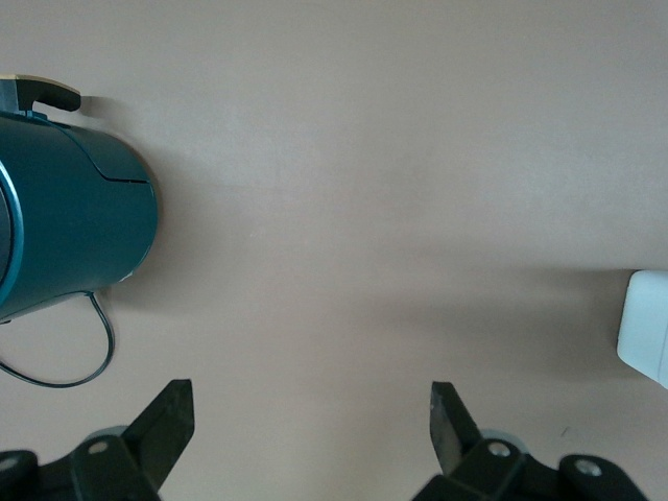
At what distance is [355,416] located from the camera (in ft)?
2.065

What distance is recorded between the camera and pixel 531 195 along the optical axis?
0.578 meters

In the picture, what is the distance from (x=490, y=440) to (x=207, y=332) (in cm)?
56.3

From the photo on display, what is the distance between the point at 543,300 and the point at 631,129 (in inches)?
10.56

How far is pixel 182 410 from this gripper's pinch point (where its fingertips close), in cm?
5.0

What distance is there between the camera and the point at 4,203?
340 millimetres

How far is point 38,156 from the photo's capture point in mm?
380

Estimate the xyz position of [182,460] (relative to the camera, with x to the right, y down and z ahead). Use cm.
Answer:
(-25.0, 33.1, 64.6)

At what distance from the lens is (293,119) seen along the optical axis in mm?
570

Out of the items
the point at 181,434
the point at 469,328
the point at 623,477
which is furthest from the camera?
the point at 469,328

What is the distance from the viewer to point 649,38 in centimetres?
54.8

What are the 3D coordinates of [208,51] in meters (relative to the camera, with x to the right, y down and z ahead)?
(-0.180, -0.283, 0.559)

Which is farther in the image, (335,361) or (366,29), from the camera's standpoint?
(335,361)

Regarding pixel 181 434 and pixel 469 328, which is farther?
pixel 469 328

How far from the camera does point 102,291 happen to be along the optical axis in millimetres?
608

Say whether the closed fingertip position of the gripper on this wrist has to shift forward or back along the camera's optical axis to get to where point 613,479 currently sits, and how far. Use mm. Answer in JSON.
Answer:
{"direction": "back", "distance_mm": 72}

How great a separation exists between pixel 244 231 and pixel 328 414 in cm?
31.2

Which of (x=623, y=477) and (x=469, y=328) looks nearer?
(x=623, y=477)

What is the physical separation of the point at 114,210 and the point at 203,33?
27.8 centimetres

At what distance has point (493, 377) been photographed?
0.616m

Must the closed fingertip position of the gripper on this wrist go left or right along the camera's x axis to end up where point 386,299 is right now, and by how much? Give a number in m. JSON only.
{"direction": "right", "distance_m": 0.084}

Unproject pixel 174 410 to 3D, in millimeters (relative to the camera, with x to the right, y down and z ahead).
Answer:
(-55, 52, 135)

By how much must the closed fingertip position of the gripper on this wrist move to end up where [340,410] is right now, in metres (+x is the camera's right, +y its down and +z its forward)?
(0.016, 0.180, 0.464)

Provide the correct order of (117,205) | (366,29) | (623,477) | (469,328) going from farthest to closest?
(469,328) → (366,29) → (117,205) → (623,477)

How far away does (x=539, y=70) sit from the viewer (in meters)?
0.555

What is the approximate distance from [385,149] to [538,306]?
32.4cm

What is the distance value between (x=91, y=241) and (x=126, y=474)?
414mm
